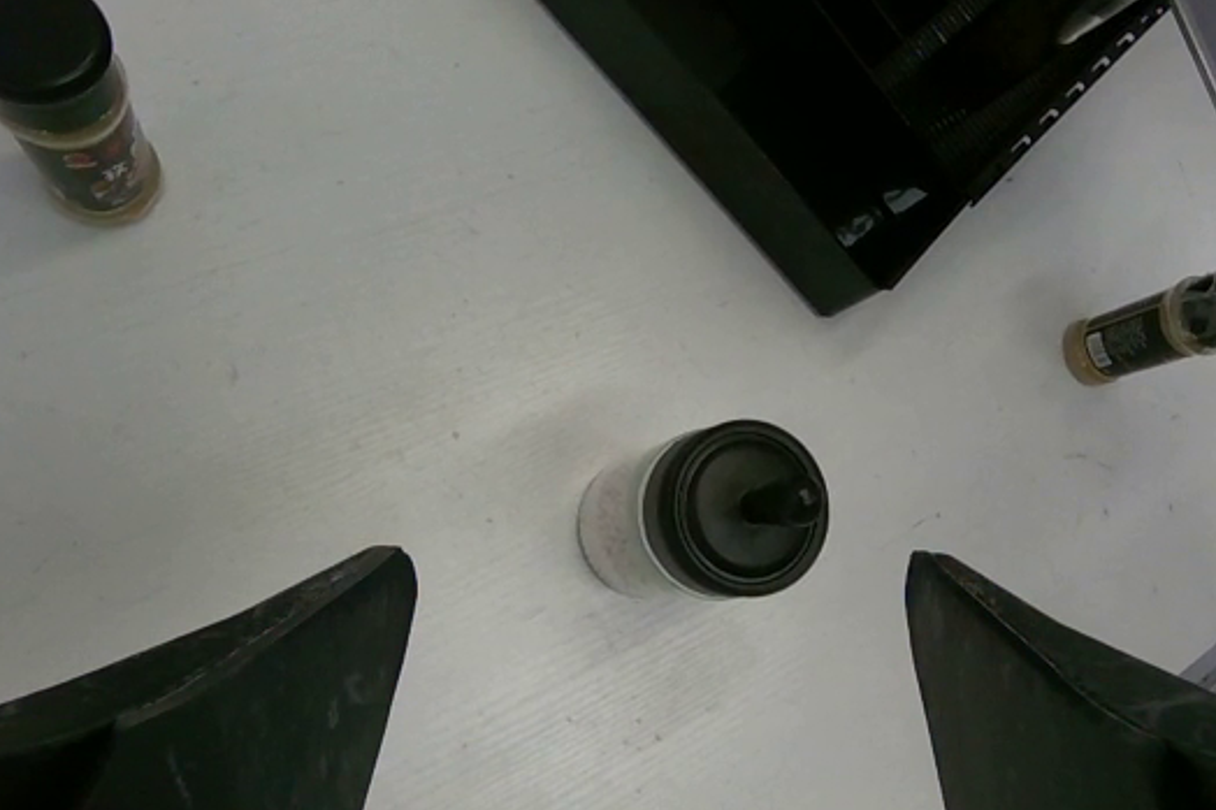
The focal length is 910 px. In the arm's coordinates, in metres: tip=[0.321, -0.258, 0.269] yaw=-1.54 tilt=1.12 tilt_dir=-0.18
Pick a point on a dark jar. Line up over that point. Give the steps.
Dark jar: pixel (56, 98)
Where the gripper would land: (438, 611)
Offset right in the image ≈ -0.130 m
Offset up in the image ≈ 0.139 m
Image right, in the arm's axes = (cos(yaw), sin(yaw)) = (cos(-1.54), sin(-1.54)) = (0.031, -1.000)
Image up, in the arm's axes = (-sin(yaw), cos(yaw)) = (1.000, 0.031)
Move = offset right · image right + offset up · image up = -0.130 · (0.031, -1.000) + 0.139 · (1.000, 0.031) = (0.135, 0.134) m
Target = tip + move = (0.321, -0.258) + (0.135, 0.134) = (0.456, -0.124) m
Length of the move = √(0.135² + 0.134²) = 0.190 m
Lined up before the move (within 0.02 m)? 0.190 ≥ 0.02, so no
